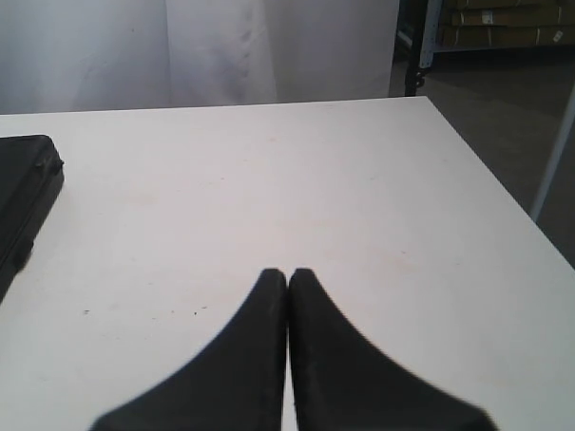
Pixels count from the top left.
Depth to the dark frame leg @ (x=415, y=47), please.
(A) 48.4 cm
(B) 92.2 cm
Answer: (B)
what is distance of the case @ (x=10, y=199) to the camera
(A) 39.0 cm
(B) 18.2 cm
Answer: (A)
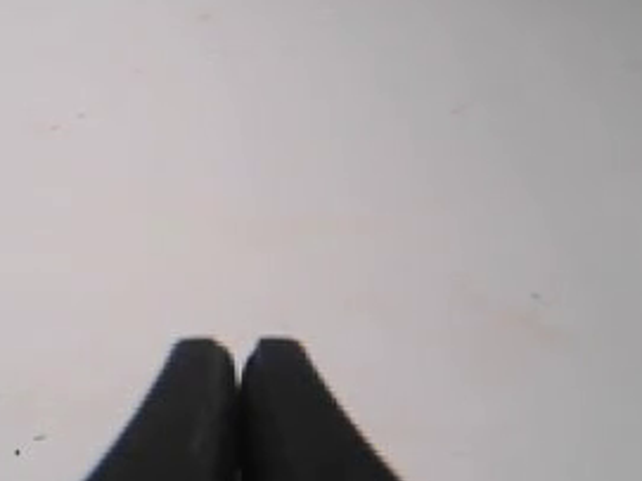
Depth to point (x=131, y=46), please.
(A) 25.9 cm
(B) 12.0 cm
(C) 55.7 cm
Answer: (C)
what is distance of point (x=185, y=100) to the camera
(A) 112.7 cm
(B) 532.2 cm
(C) 51.9 cm
(D) 244.9 cm
Answer: (C)
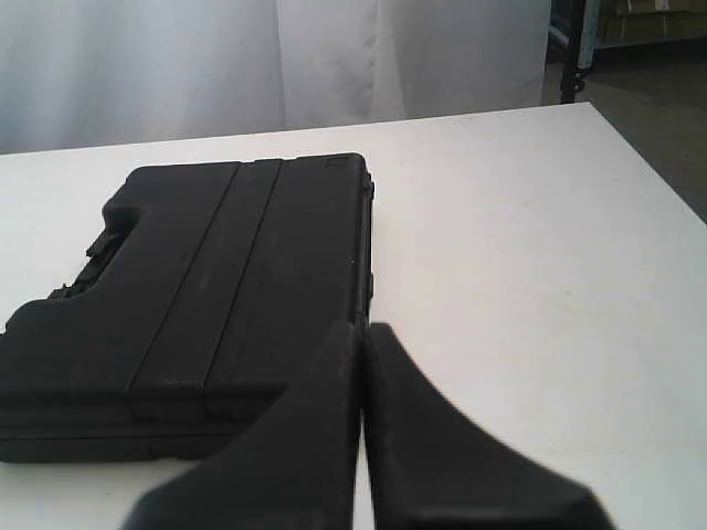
Depth to the black carrying case @ (x=199, y=286), please.
(A) 69.9 cm
(B) 34.7 cm
Answer: (B)
what is distance of point (x=103, y=316) to the camera
(A) 33.1 cm
(B) 48.1 cm
Answer: (A)
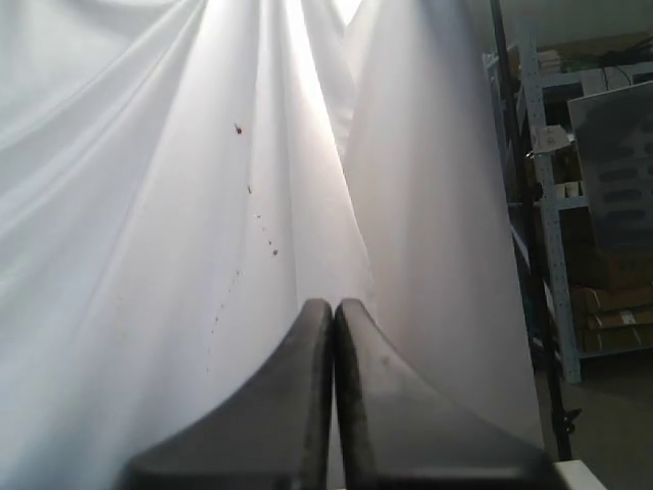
Depth to point (x=219, y=232), please.
(A) 51.4 cm
(B) 91.0 cm
Answer: (B)
what is distance of point (x=643, y=333) to the camera
(A) 289.3 cm
(B) 151.7 cm
(C) 79.5 cm
Answer: (A)
